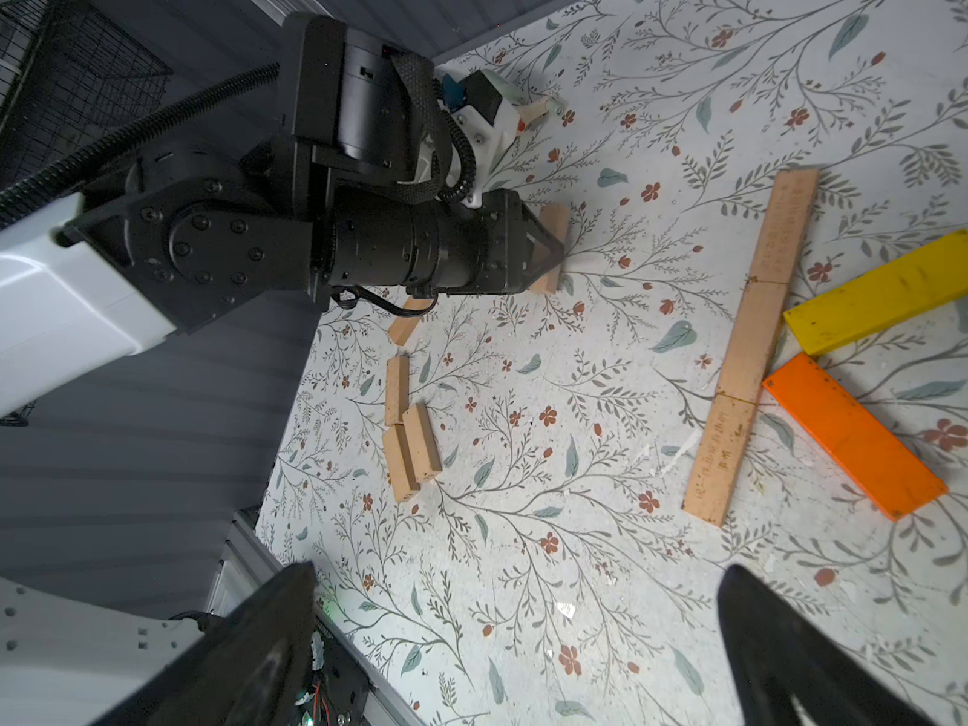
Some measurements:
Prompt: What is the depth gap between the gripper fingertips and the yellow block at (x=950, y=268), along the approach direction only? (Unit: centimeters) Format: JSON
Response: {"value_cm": 15.3}

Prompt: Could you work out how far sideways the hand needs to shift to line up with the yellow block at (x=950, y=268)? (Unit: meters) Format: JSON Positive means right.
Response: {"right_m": 0.229}

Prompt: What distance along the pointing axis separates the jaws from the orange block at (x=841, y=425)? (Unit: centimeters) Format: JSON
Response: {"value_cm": 12.7}

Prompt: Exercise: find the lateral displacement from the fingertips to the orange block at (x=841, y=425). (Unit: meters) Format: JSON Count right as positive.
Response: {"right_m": 0.180}

